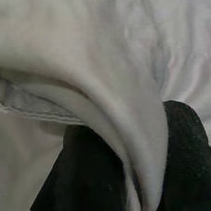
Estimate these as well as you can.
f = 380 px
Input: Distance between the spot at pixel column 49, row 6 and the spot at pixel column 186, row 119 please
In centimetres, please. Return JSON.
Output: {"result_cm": 4}
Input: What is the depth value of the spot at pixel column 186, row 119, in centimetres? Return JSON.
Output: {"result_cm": 7}
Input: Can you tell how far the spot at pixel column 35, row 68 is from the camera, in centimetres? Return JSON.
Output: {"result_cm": 8}
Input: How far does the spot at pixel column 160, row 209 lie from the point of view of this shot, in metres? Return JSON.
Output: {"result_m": 0.06}
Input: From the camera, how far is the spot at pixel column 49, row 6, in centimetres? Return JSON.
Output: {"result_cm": 8}
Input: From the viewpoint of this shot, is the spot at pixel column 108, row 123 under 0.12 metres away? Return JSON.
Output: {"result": true}
